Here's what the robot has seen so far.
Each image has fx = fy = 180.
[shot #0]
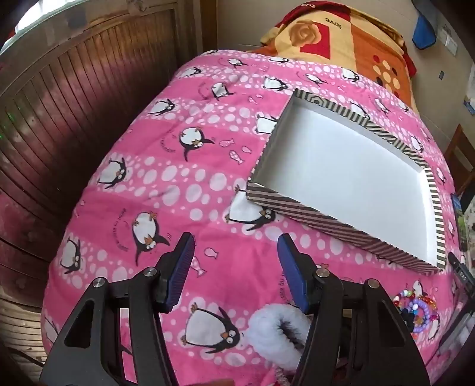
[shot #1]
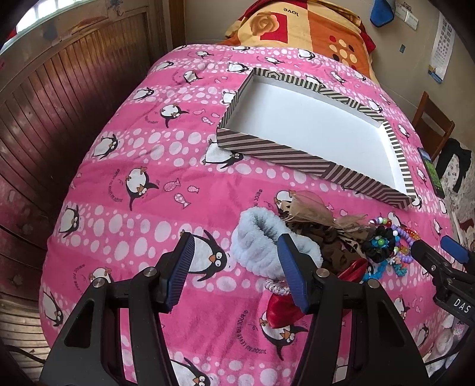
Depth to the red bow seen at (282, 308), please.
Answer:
around 13.2 cm
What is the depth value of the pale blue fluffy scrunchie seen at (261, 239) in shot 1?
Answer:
around 13.9 cm
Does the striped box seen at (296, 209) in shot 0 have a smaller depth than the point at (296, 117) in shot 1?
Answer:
yes
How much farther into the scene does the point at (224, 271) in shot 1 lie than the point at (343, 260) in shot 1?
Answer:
around 3.0 cm
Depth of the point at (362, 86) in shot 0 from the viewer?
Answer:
around 32.1 cm
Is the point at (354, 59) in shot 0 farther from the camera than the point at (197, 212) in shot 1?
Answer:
yes
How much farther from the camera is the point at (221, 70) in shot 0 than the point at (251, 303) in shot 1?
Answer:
17.8 cm
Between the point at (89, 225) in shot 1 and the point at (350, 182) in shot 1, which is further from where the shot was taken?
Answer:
the point at (350, 182) in shot 1
